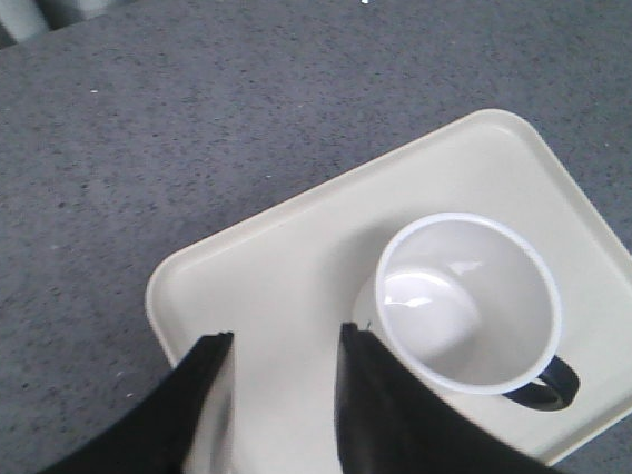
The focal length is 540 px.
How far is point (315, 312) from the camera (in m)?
0.35
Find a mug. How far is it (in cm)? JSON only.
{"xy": [460, 298], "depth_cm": 35.8}
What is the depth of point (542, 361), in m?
0.27
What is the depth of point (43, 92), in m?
0.39
